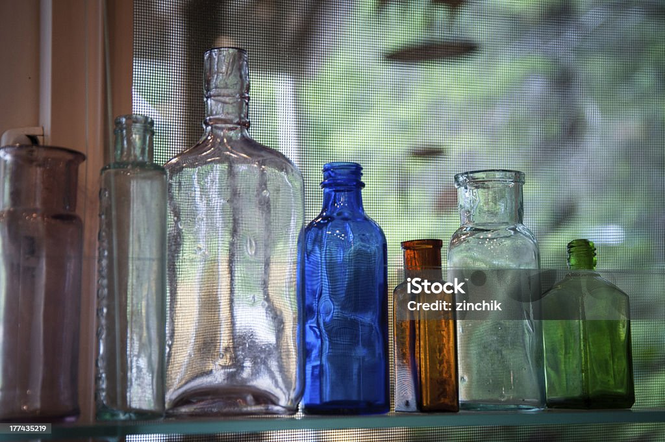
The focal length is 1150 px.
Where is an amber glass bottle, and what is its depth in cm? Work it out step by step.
Position in the image: (423, 335)
Edges: (419, 239), (427, 411)
Span in the image = √((427 - 419)² + (411 - 239)²) = 172 px
Physical span ≈ 9.6 cm
Depth = focal length × physical span / span in the image = 1150 × 9.6 / 172 = 64.2 cm
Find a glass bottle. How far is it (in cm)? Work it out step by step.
Position in the image: (232, 260)
Edges: (229, 48), (234, 412)
Span in the image = √((234 - 229)² + (412 - 48)²) = 364 px
Physical span ≈ 19.4 cm
Depth = focal length × physical span / span in the image = 1150 × 19.4 / 364 = 61.3 cm
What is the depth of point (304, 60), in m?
0.754
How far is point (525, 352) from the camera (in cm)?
65.3
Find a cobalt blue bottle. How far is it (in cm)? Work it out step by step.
Position in the image: (343, 302)
Edges: (341, 162), (348, 413)
Span in the image = √((348 - 341)² + (413 - 162)²) = 251 px
Physical span ≈ 13.9 cm
Depth = focal length × physical span / span in the image = 1150 × 13.9 / 251 = 63.7 cm
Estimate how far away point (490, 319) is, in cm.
65.6
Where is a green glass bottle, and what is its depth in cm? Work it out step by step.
Position in the image: (586, 337)
Edges: (578, 239), (591, 407)
Span in the image = √((591 - 578)² + (407 - 239)²) = 169 px
Physical span ≈ 9.8 cm
Depth = focal length × physical span / span in the image = 1150 × 9.8 / 169 = 66.7 cm
